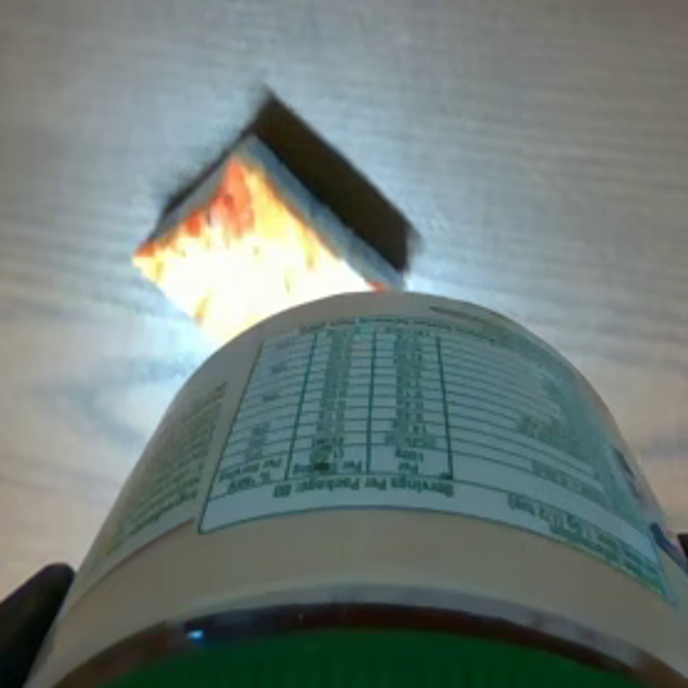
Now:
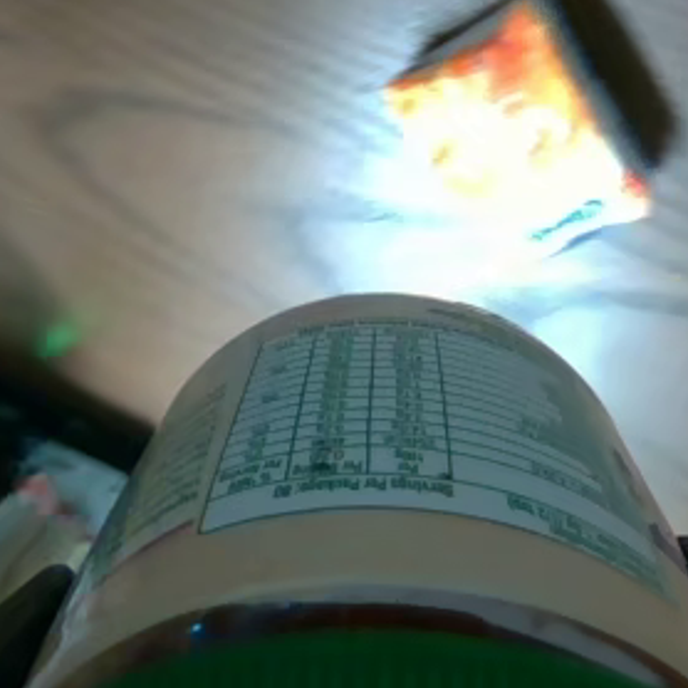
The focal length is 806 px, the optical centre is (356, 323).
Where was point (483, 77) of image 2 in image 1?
[219, 228]
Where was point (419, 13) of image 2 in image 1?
[151, 180]
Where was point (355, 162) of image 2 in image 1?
[131, 327]
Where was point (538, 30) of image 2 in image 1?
[257, 176]
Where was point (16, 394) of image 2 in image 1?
out of view
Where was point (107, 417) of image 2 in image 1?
out of view
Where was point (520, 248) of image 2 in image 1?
hidden
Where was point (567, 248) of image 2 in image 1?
hidden
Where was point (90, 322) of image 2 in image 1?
out of view
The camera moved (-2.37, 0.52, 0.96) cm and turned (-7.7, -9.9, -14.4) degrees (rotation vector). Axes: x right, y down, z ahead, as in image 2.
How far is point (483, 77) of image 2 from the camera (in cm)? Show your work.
Same point in image 1: (219, 228)
Lens distortion: small
Without the rotation = (219, 228) rotated by (7.7, 9.9, 14.4) degrees = (399, 104)
Shift in x = 399 - 483 = -84 px
Pixels from centre = 399 - 356 = 43 px
Depth = (focal length * move right - pixels from centre * move ahead) / shift = (806 * (-2.37) - 43 * 0.96) / (-84) = (-1910.22 - 41.28) / (-84) = -1951.5 / (-84) = 23.2 cm
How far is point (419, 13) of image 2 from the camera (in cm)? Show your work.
Same point in image 1: (151, 180)
Lens distortion: small
Without the rotation = (151, 180) rotated by (7.7, 9.9, 14.4) degrees = (344, 40)
Shift in x = 344 - 419 = -75 px
Pixels from centre = 344 - 356 = -12 px
Depth = (focal length * move right - pixels from centre * move ahead) / shift = (806 * (-2.37) - (-12) * 0.96) / (-75) = (-1910.22 - (-11.52)) / (-75) = -1898.7 / (-75) = 25.3 cm
